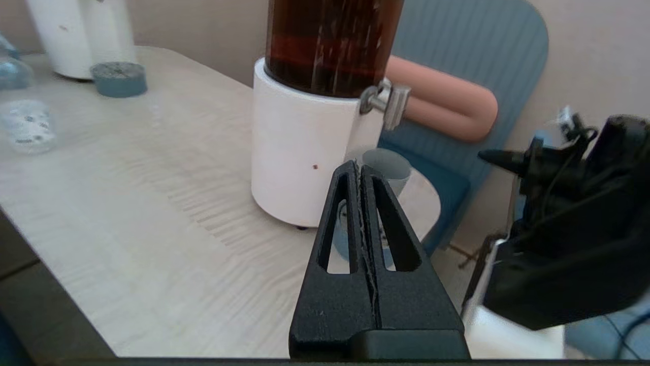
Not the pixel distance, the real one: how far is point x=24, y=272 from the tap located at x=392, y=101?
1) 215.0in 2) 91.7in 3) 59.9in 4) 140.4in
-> 3
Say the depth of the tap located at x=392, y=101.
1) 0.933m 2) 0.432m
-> 2
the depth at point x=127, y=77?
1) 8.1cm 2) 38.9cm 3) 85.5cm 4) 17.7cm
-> 3
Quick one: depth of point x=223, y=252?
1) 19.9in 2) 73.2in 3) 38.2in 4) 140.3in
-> 1
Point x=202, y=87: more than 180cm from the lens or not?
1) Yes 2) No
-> 2
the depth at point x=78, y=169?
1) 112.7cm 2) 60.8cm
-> 2
